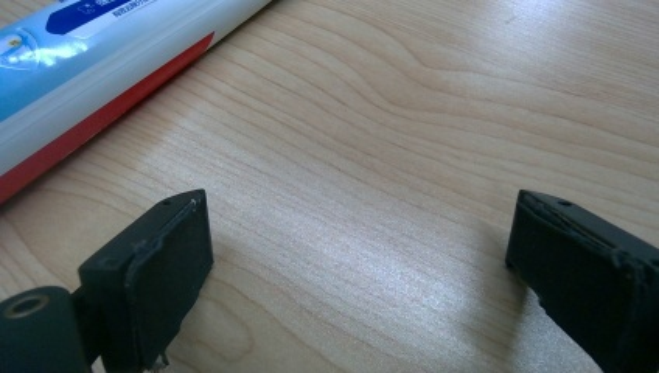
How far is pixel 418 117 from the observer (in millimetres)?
125

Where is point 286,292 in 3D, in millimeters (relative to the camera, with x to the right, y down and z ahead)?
(-12, 31, 97)

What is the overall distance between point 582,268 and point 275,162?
0.289ft

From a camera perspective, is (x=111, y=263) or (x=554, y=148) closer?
(x=111, y=263)

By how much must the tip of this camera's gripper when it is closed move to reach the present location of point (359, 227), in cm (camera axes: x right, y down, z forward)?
(0.1, 0.6, -0.7)

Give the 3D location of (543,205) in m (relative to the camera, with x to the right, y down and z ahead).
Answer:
(0.048, 0.004, 0.076)

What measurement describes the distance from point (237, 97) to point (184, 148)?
28mm

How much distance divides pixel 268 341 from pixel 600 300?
0.248ft

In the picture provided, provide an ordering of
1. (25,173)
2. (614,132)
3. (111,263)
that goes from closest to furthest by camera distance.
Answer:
(111,263)
(25,173)
(614,132)

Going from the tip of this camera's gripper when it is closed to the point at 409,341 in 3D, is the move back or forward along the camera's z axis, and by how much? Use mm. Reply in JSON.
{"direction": "back", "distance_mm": 22}

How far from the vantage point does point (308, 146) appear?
120mm

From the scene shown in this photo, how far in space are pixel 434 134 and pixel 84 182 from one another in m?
0.12

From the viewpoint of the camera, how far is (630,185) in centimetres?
11.2

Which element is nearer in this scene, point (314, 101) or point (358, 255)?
point (358, 255)

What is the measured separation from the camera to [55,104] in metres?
0.10

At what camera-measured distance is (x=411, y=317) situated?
9.4 cm

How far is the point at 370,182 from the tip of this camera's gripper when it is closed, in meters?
0.009

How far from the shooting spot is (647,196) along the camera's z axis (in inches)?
4.33

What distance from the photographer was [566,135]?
12.1cm

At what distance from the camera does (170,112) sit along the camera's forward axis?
5.01 inches

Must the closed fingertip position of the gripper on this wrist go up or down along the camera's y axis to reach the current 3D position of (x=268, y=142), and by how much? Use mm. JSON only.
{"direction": "up", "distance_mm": 22}

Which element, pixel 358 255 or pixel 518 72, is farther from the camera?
pixel 518 72

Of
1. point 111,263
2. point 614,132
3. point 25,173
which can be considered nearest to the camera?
point 111,263

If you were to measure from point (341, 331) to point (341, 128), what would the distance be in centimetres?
6.8

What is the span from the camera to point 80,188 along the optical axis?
4.43 inches

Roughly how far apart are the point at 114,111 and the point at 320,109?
7.2 centimetres

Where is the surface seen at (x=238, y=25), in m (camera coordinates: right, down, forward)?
(-0.040, -0.071, 0.148)
